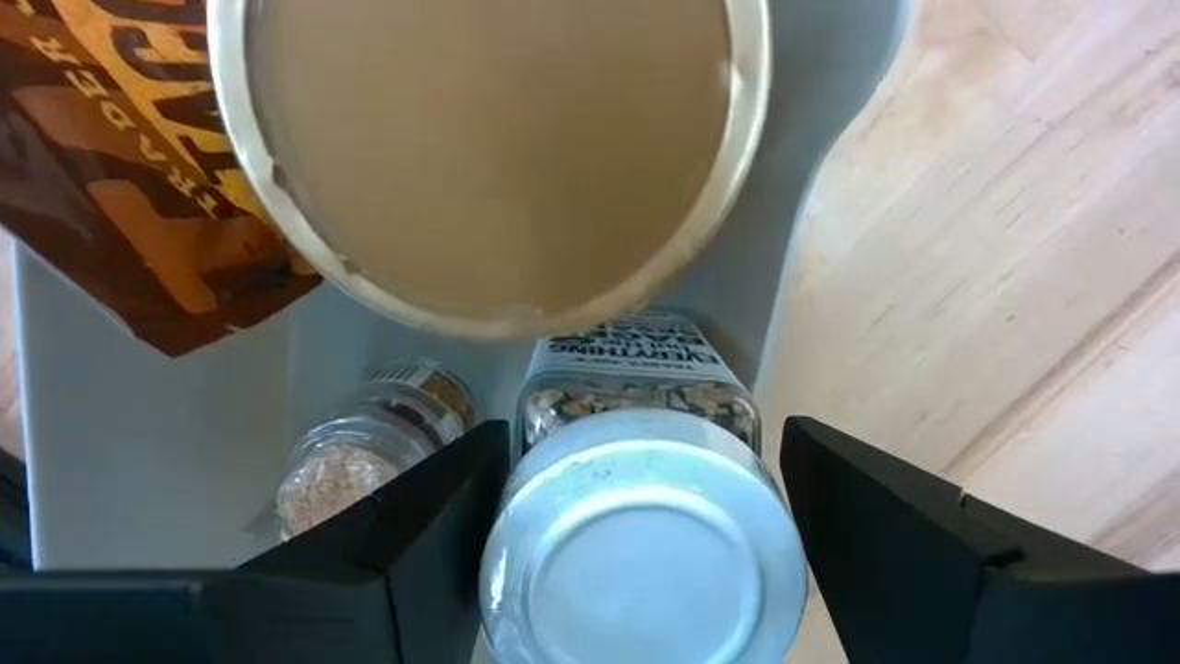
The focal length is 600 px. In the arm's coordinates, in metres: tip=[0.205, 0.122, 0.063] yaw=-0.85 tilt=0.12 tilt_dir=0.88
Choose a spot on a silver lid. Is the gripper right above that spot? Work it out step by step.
Silver lid: at (642, 552)
Where the gripper would land: (650, 441)
Offset right in the picture ≈ -0.004 m
Offset up in the picture ≈ 0.000 m
Picture right, in the arm's axes = (cos(yaw), sin(yaw)) = (cos(-0.85), sin(-0.85)) = (0.660, -0.751)
Picture up, in the arm's axes = (-sin(yaw), cos(yaw)) = (0.751, 0.660)
Move = offset right · picture right + offset up · picture up = -0.004 · (0.660, -0.751) + 0.000 · (0.751, 0.660) = (-0.003, 0.003) m
New position = tip + move = (0.205, 0.122) + (-0.003, 0.003) = (0.202, 0.125) m
Distance to move = √((-0.003)² + 0.003²) = 0.004 m
Lined up (within 0.02 m)? 0.004 < 0.02, so yes
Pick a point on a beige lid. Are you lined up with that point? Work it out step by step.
Beige lid: at (491, 137)
Where the gripper would land: (650, 441)
Offset right in the picture ≈ -0.020 m
Offset up in the picture ≈ 0.050 m
Picture right, in the arm's axes = (cos(yaw), sin(yaw)) = (cos(-0.85), sin(-0.85)) = (0.660, -0.751)
Picture up, in the arm's axes = (-sin(yaw), cos(yaw)) = (0.751, 0.660)
Move = offset right · picture right + offset up · picture up = -0.020 · (0.660, -0.751) + 0.050 · (0.751, 0.660) = (0.024, 0.048) m
New position = tip + move = (0.205, 0.122) + (0.024, 0.048) = (0.229, 0.170) m
Distance to move = √(0.024² + 0.048²) = 0.054 m
Lined up (within 0.02 m)? 0.054 ≥ 0.02, so no
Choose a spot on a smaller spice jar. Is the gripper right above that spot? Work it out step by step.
Smaller spice jar: at (369, 443)
Where the gripper would land: (650, 441)
Offset right in the picture ≈ -0.064 m
Offset up in the picture ≈ -0.013 m
Picture right, in the arm's axes = (cos(yaw), sin(yaw)) = (cos(-0.85), sin(-0.85)) = (0.660, -0.751)
Picture up, in the arm's axes = (-sin(yaw), cos(yaw)) = (0.751, 0.660)
Move = offset right · picture right + offset up · picture up = -0.064 · (0.660, -0.751) + (-0.013) · (0.751, 0.660) = (-0.052, 0.039) m
New position = tip + move = (0.205, 0.122) + (-0.052, 0.039) = (0.153, 0.161) m
Distance to move = √((-0.052)² + 0.039²) = 0.065 m
Lined up (within 0.02 m)? 0.065 ≥ 0.02, so no
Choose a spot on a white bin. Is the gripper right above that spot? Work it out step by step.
White bin: at (771, 163)
Where the gripper would land: (650, 441)
Offset right in the picture ≈ 0.040 m
Offset up in the picture ≈ 0.053 m
Picture right, in the arm's axes = (cos(yaw), sin(yaw)) = (cos(-0.85), sin(-0.85)) = (0.660, -0.751)
Picture up, in the arm's axes = (-sin(yaw), cos(yaw)) = (0.751, 0.660)
Move = offset right · picture right + offset up · picture up = 0.040 · (0.660, -0.751) + 0.053 · (0.751, 0.660) = (0.066, 0.005) m
New position = tip + move = (0.205, 0.122) + (0.066, 0.005) = (0.271, 0.127) m
Distance to move = √(0.066² + 0.005²) = 0.066 m
Lined up (within 0.02 m)? 0.066 ≥ 0.02, so no
